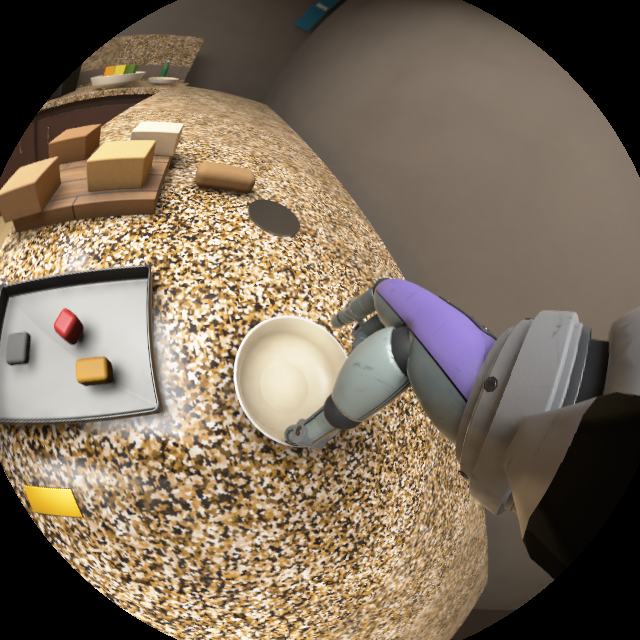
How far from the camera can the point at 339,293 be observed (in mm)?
333

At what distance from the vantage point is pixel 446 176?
17.49 inches

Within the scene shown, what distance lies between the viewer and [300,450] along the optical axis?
0.605 feet

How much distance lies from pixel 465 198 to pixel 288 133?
861 millimetres

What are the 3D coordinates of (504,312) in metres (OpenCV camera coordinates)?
(0.467, -0.019, 0.390)

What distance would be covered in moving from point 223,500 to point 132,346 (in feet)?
0.52

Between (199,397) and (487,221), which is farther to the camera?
(487,221)

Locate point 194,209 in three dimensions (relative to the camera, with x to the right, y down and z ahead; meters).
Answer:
(-0.186, -0.163, 0.244)

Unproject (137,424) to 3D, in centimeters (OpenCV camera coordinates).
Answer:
(-15.1, 8.7, 11.3)

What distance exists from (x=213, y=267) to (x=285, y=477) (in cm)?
24.2

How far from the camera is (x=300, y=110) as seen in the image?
915 mm

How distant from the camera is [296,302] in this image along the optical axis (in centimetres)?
27.3

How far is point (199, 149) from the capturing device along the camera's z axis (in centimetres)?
31.8

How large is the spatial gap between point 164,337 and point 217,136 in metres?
0.60

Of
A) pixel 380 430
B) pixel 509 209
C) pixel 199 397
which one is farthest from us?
pixel 509 209

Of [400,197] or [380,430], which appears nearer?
[380,430]

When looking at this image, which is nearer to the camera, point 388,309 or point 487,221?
point 388,309

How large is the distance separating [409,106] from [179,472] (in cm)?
107.7

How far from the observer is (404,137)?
0.51m

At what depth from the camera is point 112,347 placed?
0.400 feet

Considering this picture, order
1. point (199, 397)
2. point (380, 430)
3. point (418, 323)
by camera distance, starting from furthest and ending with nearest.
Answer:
point (380, 430) → point (199, 397) → point (418, 323)

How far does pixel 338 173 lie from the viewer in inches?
30.19

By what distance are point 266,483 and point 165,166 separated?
44.8cm
